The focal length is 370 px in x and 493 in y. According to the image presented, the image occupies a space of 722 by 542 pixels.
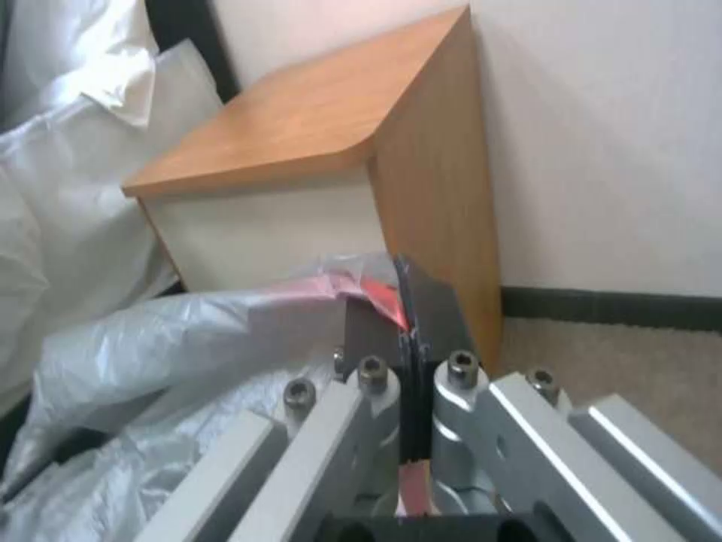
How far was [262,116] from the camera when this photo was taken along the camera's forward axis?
479 millimetres

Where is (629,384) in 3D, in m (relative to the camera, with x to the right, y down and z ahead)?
(0.427, 0.137, 0.569)

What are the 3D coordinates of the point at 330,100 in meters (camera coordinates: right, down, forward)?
(-0.033, -0.142, 0.408)

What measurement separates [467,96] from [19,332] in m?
0.592

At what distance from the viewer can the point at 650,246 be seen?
55.8cm

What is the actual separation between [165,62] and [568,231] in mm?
713

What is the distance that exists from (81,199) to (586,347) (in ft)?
2.674

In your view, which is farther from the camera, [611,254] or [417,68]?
[611,254]

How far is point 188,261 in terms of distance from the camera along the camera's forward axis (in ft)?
1.713

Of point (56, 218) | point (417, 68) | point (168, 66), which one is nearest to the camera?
point (417, 68)

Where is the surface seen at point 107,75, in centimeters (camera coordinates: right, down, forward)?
(-37.4, -21.5, 53.5)

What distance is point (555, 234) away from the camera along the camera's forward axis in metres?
0.614

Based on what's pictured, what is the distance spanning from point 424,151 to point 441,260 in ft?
0.333

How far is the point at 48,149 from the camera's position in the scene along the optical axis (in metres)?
0.479

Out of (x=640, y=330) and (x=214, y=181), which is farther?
(x=640, y=330)

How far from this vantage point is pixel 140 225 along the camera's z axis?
1.848ft

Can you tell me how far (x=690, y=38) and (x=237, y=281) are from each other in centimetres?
59.8

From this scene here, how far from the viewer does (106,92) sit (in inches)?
20.70

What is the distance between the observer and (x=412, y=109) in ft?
1.156

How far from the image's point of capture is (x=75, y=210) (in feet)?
1.626

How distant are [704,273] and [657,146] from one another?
0.182 m

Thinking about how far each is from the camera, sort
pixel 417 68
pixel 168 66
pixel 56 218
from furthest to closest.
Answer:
1. pixel 168 66
2. pixel 56 218
3. pixel 417 68

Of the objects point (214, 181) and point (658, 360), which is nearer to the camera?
point (214, 181)
